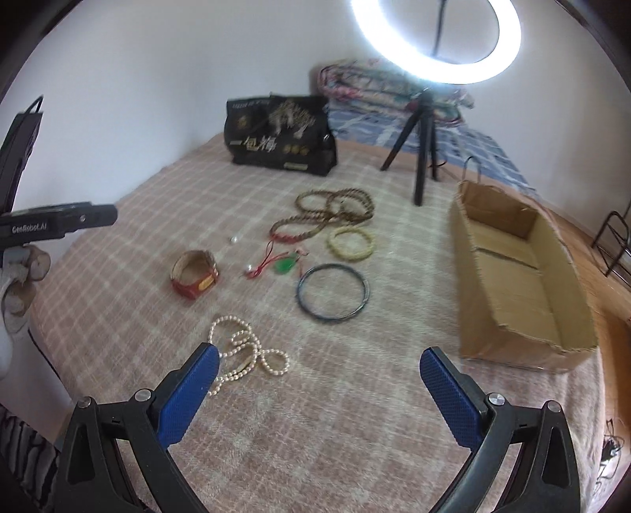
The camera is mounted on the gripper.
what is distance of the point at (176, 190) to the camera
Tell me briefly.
16 inches from the camera.

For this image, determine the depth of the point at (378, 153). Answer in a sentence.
The point at (378, 153) sits about 20 inches away.

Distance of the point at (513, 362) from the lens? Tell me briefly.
6 inches or so.

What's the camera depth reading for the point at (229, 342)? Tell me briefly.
8 inches or so.

